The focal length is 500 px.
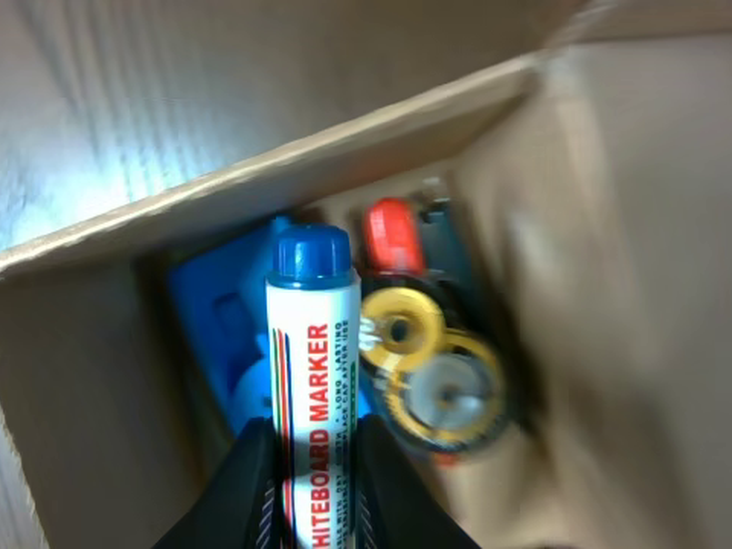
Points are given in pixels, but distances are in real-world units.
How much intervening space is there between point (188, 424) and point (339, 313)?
14.9 centimetres

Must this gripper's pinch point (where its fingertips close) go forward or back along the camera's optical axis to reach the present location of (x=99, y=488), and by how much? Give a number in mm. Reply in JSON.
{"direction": "forward", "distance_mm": 37}

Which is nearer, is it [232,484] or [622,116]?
[232,484]

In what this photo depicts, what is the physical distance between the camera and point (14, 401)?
0.110 metres

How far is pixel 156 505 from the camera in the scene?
157 mm

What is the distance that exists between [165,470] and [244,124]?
13.5 centimetres

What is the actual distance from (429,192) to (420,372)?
0.227 feet

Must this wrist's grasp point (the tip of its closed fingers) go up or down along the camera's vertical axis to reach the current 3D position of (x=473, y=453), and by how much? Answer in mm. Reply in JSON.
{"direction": "down", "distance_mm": 28}

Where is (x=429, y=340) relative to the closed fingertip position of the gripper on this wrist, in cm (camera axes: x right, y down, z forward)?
(3.0, -1.2, 7.3)

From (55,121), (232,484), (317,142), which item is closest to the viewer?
(232,484)

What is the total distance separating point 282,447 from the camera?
0.084 meters

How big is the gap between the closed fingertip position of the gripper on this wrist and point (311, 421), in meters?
0.017

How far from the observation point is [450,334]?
17.2 centimetres

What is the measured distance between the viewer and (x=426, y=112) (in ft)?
0.323

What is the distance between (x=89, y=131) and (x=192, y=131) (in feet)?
0.148

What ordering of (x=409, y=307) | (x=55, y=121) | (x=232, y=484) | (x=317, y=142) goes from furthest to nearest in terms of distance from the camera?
1. (x=55, y=121)
2. (x=409, y=307)
3. (x=317, y=142)
4. (x=232, y=484)

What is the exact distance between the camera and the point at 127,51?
0.194 meters

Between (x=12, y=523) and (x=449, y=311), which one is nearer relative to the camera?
(x=449, y=311)

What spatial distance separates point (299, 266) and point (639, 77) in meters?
0.162

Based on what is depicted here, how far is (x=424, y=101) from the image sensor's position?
0.306 ft

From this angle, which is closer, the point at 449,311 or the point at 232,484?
the point at 232,484

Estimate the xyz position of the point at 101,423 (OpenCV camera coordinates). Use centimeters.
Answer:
(-7.9, 4.4, 14.0)

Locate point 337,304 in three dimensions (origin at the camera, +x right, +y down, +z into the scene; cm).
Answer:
(-0.5, 0.5, 7.7)

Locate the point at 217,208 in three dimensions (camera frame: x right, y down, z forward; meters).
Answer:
(-0.036, -0.016, 0.118)

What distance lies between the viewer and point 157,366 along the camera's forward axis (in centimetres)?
18.6

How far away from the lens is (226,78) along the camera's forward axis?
0.639ft
